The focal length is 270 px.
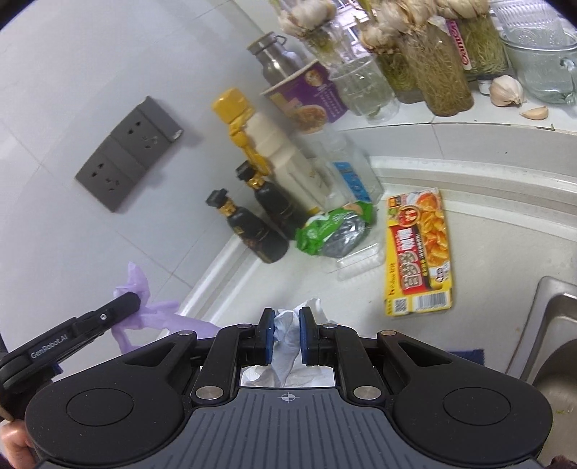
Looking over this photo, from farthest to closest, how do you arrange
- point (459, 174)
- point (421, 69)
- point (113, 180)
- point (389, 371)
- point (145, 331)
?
point (145, 331) > point (113, 180) > point (459, 174) > point (421, 69) > point (389, 371)

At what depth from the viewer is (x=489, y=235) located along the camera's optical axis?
0.245 metres

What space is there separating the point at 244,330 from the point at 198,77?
43.7cm

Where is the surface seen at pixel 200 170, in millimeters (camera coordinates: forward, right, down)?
(415, -149, -131)

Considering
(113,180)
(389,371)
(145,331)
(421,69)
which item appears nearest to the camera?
(389,371)

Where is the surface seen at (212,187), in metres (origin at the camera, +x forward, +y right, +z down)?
(0.435, -0.133, -0.105)

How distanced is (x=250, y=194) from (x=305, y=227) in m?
0.139

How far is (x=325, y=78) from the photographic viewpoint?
35.3 cm

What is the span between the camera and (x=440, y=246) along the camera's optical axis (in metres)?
0.256

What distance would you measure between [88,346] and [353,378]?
19.72 inches

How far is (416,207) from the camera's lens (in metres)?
0.306

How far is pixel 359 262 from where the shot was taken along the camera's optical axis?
34.8 centimetres

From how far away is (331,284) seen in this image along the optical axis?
0.355 m

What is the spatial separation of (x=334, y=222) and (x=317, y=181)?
0.110 m

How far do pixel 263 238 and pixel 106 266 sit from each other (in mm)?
266

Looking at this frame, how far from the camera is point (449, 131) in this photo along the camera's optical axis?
23.8 cm

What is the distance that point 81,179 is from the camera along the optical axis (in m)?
0.306

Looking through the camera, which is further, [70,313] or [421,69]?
[70,313]

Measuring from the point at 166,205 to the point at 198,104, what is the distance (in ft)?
0.573

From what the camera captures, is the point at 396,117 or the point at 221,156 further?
the point at 221,156

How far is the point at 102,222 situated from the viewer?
346 mm

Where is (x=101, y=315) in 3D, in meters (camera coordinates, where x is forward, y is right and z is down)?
(0.168, -0.146, 0.051)

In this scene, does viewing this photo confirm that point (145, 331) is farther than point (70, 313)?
Yes
